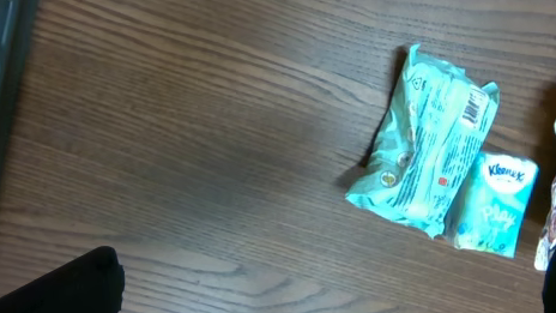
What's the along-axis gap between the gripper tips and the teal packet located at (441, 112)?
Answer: Around 7.1 inches.
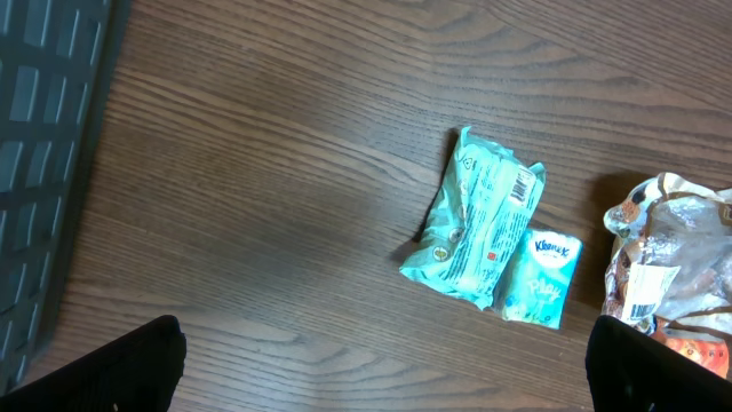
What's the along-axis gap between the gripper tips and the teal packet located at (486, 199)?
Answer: Around 7.0 inches.
